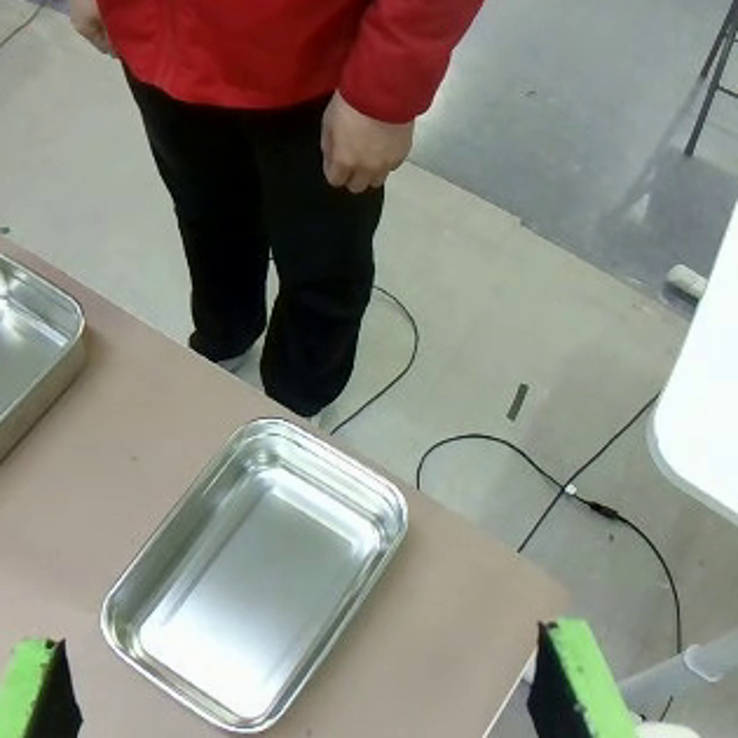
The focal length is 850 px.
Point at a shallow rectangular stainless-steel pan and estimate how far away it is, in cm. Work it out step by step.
Location: (254, 575)
Endpoints: (169, 690), (341, 453)
Span in the image = sqrt((341 - 169)^2 + (690 - 453)^2) = 293 px
Physical span: about 18.9 cm
Distance from the camera = focal length * physical span / span in the image = 850 * 18.9 / 293 = 54.8 cm
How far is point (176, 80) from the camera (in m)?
0.809
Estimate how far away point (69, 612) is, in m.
0.543
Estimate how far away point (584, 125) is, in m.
2.025
